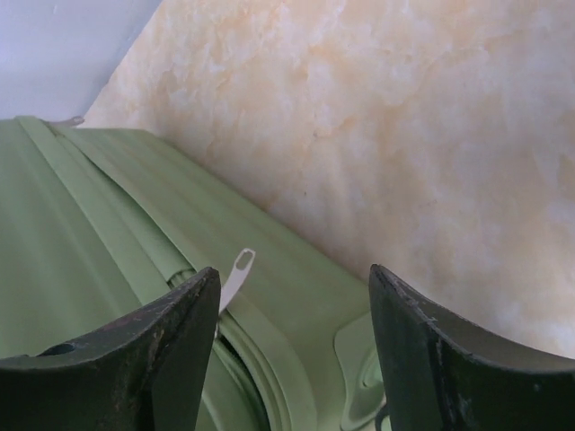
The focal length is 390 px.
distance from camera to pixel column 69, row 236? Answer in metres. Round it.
0.26
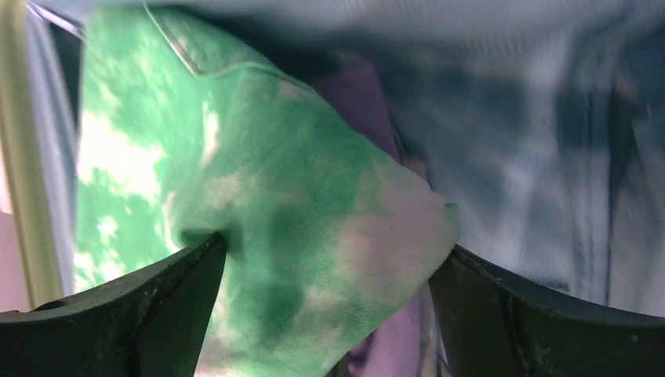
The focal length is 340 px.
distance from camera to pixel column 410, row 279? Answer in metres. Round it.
0.11
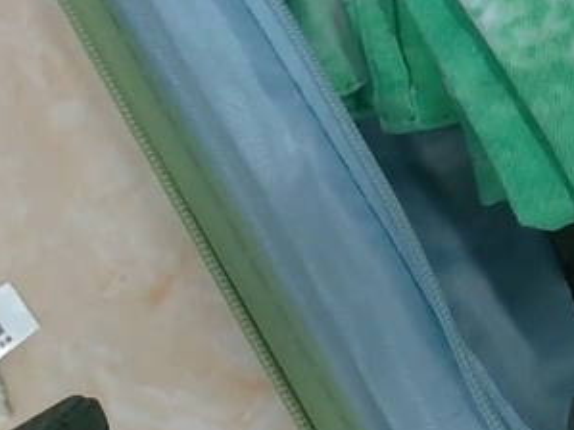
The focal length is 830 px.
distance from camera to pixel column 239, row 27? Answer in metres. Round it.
0.23
